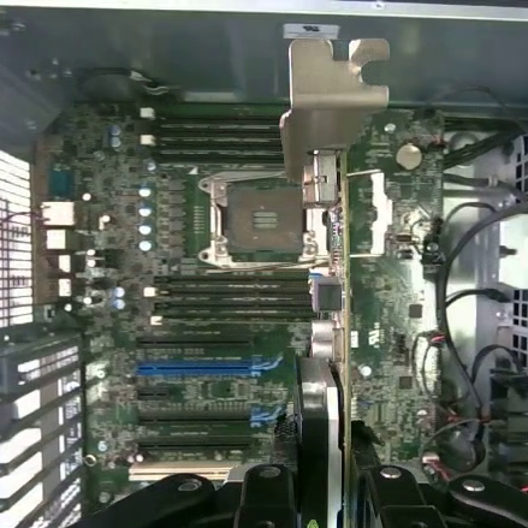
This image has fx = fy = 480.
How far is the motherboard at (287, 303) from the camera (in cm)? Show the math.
True size ≈ 29.4 cm
Endpoints: (57, 303), (433, 303)
Apparent size = 433 − 57 = 376 px
Depth = focal length × true size ÷ apparent size = 480 × 29.4 ÷ 376 = 37.5 cm
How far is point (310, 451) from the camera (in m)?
0.132
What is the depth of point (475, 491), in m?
0.098
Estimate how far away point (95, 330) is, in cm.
37.1
